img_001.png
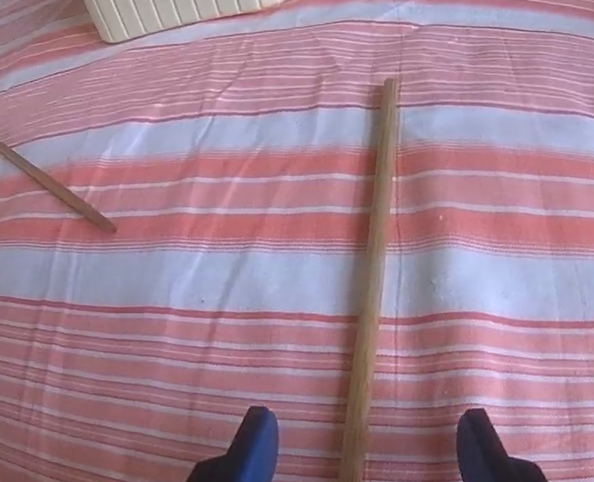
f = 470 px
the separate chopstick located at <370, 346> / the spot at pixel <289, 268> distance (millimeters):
43
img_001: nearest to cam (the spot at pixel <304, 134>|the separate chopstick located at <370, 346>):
separate chopstick located at <370, 346>
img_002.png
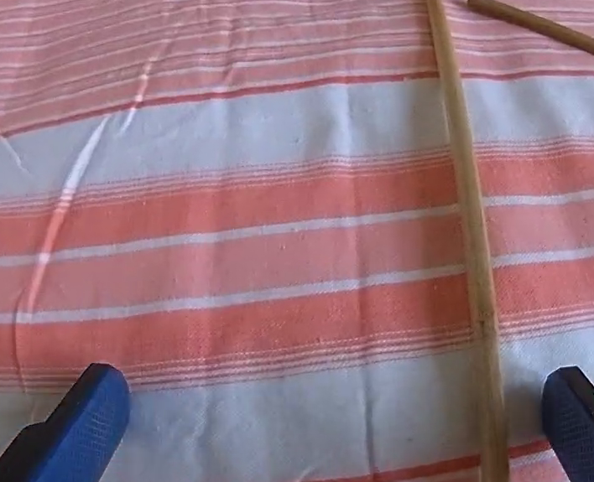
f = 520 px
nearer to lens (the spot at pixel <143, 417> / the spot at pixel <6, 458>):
spot at pixel <6, 458>
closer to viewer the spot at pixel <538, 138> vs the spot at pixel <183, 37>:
spot at pixel <538, 138>
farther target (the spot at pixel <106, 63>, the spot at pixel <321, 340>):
spot at pixel <106, 63>
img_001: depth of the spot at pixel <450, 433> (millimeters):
125
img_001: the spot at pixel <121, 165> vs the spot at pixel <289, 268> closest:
spot at pixel <289, 268>
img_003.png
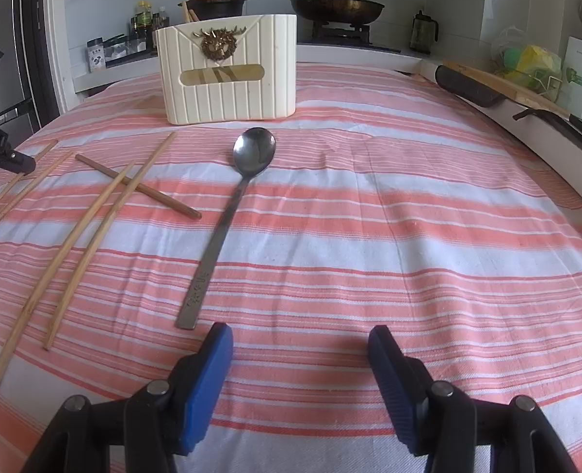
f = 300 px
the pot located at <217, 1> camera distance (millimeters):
741
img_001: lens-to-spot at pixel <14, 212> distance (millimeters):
229
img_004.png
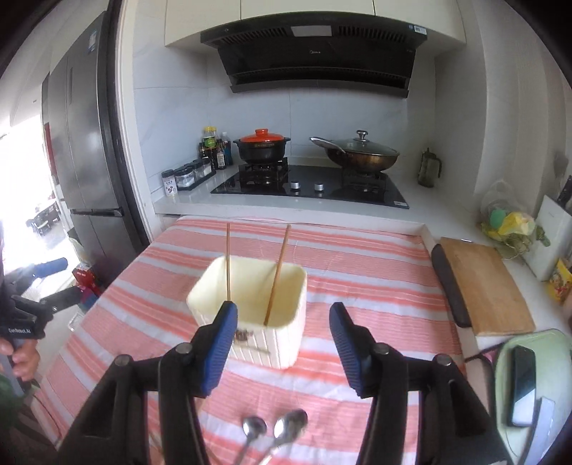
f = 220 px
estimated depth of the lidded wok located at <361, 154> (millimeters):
701
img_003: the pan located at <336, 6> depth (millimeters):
714
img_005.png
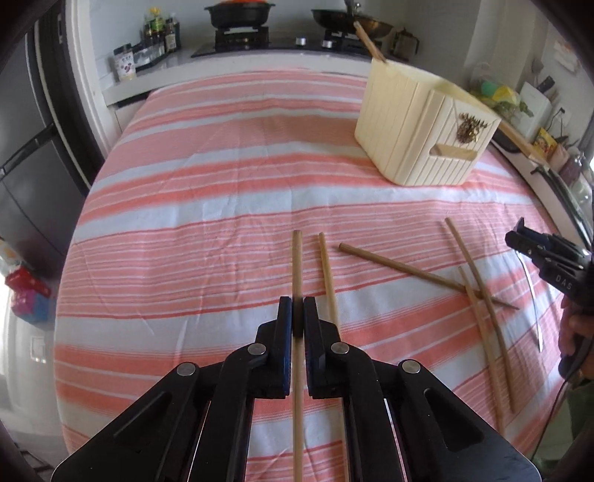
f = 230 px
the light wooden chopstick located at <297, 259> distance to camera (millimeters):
165
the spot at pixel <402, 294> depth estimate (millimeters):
172
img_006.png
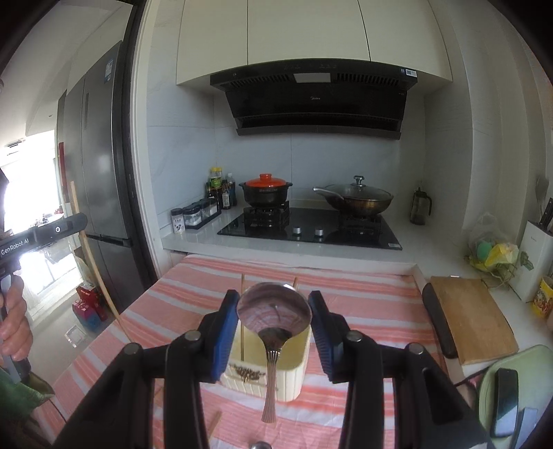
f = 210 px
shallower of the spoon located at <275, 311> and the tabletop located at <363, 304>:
spoon
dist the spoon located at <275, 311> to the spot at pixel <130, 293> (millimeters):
1347
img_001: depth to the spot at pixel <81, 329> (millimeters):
176
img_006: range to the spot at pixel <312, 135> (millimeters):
1079
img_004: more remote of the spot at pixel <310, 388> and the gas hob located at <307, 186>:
gas hob located at <307, 186>
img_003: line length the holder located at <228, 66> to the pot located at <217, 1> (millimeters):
771
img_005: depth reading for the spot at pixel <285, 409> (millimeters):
121
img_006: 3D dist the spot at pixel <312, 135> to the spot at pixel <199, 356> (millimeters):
1213
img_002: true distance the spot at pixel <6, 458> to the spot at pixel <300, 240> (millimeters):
85
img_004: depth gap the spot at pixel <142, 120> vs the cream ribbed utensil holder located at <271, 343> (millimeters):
363
